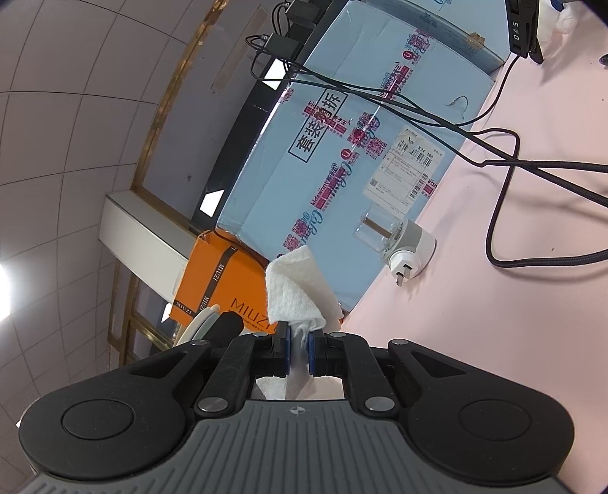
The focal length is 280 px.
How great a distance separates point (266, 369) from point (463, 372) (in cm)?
6.4

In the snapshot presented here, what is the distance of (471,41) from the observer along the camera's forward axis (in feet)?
0.995

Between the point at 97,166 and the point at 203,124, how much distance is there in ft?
5.012

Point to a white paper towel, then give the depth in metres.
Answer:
(295, 295), 0.134 metres

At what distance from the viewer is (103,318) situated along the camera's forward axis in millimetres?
3096

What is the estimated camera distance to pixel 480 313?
0.482ft

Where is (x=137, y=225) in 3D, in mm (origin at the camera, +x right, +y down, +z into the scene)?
(-1343, -248, 2150)

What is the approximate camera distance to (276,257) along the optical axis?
0.481 meters

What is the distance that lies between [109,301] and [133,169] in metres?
1.823

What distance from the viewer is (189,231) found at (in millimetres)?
2478

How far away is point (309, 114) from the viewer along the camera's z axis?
411 mm

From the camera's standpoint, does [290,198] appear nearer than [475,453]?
No

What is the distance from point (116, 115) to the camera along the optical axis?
5.659 feet

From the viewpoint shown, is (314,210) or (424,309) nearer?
(424,309)

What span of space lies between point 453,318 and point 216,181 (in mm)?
4111

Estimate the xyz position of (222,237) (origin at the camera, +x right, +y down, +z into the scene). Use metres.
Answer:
(-0.123, -0.029, 0.472)

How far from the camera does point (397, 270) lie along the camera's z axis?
0.915ft

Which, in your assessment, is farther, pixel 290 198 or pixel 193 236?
pixel 193 236
